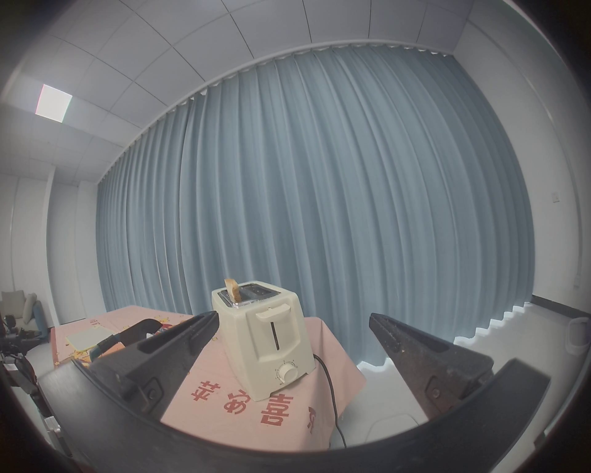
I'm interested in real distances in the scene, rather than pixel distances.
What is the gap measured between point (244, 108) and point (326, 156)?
90.3cm

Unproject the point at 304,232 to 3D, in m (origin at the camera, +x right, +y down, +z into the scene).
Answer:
(0.059, -0.023, 0.967)

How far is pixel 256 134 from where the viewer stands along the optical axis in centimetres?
108.0

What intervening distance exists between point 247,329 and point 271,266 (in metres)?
0.831

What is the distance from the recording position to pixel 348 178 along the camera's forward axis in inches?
37.19

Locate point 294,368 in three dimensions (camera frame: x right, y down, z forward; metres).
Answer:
(0.000, 0.209, 0.207)

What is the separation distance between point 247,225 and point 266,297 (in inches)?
33.58

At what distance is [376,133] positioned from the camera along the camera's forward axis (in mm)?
881

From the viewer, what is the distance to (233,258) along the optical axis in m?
1.087

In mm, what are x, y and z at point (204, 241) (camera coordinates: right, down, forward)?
(-700, 44, 1140)

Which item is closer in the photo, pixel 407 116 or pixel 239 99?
pixel 407 116

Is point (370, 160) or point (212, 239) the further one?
point (212, 239)

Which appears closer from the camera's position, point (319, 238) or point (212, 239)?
point (319, 238)

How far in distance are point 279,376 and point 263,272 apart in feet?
2.821

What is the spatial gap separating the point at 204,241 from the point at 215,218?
20.2cm

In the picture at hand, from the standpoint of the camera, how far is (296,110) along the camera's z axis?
1.023m

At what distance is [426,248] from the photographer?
0.822m

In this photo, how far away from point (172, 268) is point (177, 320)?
927 millimetres

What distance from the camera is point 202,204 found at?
3.787 feet

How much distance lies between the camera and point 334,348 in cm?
37.9

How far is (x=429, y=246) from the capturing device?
817 mm
